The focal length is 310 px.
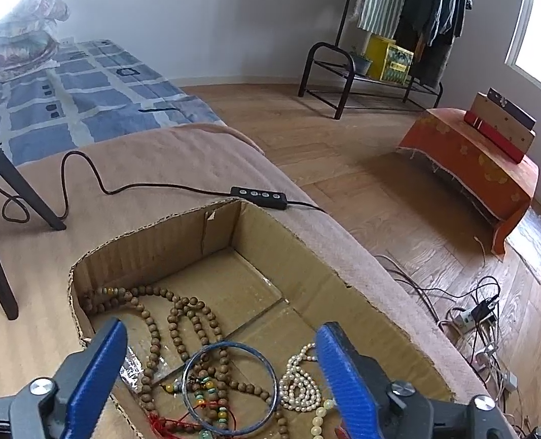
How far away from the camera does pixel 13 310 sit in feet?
0.63

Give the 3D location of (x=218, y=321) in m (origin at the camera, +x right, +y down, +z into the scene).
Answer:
(-0.040, 0.081, 0.238)

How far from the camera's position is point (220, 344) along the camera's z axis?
8.44 inches

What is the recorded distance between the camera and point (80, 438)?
2.03 inches

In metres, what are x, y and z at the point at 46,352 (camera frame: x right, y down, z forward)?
(-0.172, 0.103, 0.181)

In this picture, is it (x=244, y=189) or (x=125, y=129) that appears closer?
(x=244, y=189)

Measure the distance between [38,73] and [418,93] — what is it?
304.7 centimetres

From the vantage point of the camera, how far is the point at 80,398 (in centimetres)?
5.9

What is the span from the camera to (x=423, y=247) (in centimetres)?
98.4

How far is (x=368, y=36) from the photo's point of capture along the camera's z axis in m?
1.77

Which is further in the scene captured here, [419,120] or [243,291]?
[419,120]

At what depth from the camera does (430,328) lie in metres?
0.31

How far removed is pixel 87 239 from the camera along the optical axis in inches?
10.92

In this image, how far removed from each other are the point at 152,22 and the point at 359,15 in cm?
110.3

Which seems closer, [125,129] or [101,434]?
[101,434]

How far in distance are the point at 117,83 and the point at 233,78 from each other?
1.20 meters

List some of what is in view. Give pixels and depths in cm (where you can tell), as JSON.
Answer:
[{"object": "bangle", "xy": [229, 387]}, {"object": "cardboard box", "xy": [297, 265], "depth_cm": 25.9}]

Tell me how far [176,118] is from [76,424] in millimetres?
549
